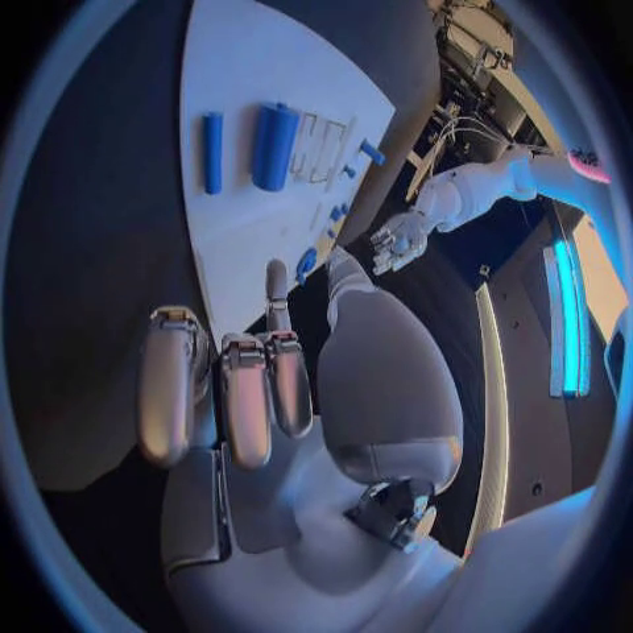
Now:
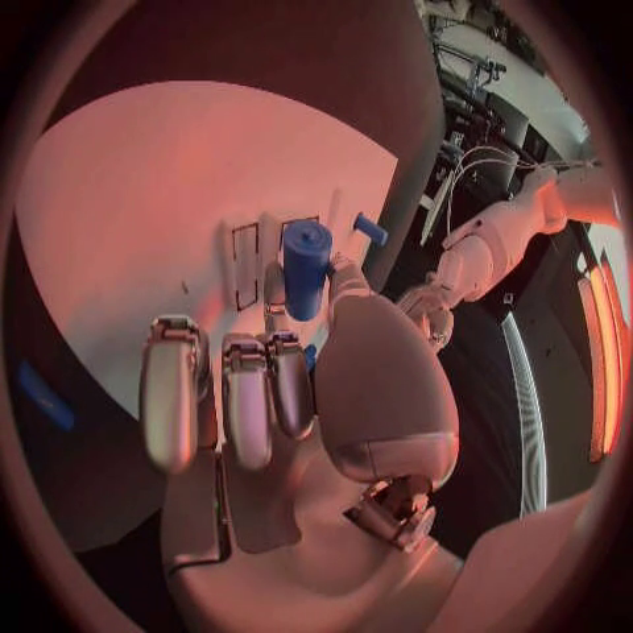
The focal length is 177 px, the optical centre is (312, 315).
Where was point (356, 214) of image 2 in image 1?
[362, 139]
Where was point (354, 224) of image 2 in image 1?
[360, 145]
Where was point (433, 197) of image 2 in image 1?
[422, 156]
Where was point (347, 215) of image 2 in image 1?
[356, 138]
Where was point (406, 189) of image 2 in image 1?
[400, 135]
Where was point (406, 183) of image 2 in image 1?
[400, 131]
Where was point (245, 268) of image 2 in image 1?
[300, 143]
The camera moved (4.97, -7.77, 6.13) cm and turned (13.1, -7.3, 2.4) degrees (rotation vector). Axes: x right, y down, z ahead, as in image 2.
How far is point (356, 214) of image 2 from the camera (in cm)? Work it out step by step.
Same point in image 1: (362, 139)
Lens distortion: too large to triangulate
Depth by eye ≈ 21.6 cm
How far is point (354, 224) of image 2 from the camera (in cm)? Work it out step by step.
Same point in image 1: (360, 145)
Lens distortion: too large to triangulate
Depth by eye ≈ 22.0 cm
